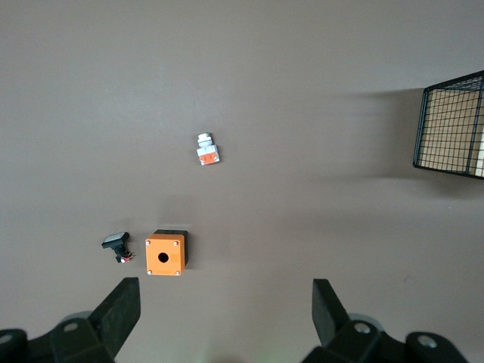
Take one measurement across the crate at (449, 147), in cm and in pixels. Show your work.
True span: about 16.6 cm
Edges: (448, 81), (448, 172)
Span in the image = 172 - 81 = 91 px
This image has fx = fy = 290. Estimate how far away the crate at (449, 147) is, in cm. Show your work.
Depth = focal length * true span / span in the image = 290 * 16.6 / 91 = 52.9 cm
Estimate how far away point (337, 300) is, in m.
0.124
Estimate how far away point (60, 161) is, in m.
0.635
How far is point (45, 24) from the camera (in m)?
0.590
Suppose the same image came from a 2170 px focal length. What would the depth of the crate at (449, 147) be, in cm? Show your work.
Depth = focal length * true span / span in the image = 2170 * 16.6 / 91 = 395.8 cm
